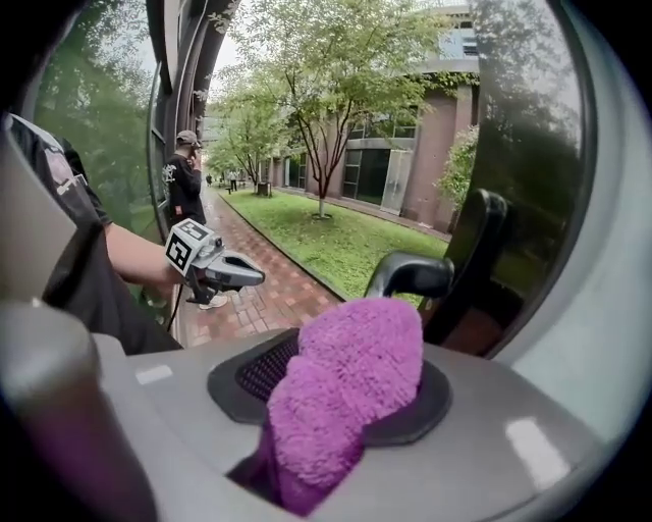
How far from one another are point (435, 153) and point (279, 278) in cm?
619.1

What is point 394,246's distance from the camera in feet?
9.871

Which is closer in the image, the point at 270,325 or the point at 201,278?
the point at 201,278

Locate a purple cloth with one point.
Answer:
(347,399)

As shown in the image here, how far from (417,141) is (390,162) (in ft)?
4.403

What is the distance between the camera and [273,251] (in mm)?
2565

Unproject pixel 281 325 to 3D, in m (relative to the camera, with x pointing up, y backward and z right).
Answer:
(-0.637, -1.327, -0.420)

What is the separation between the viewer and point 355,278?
6.564ft

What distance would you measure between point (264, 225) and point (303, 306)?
8.680 ft

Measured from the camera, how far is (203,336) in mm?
1052

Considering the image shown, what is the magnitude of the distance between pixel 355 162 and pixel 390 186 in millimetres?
2253

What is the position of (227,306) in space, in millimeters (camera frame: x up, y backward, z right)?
(-516, -1409, -1039)

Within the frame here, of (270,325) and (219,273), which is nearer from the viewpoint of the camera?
(219,273)

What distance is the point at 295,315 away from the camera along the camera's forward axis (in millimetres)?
1452

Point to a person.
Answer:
[186, 184]

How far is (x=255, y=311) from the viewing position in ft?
4.674

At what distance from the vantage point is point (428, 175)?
451.5 centimetres

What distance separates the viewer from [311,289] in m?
1.815

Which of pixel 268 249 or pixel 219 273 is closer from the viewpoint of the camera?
pixel 219 273
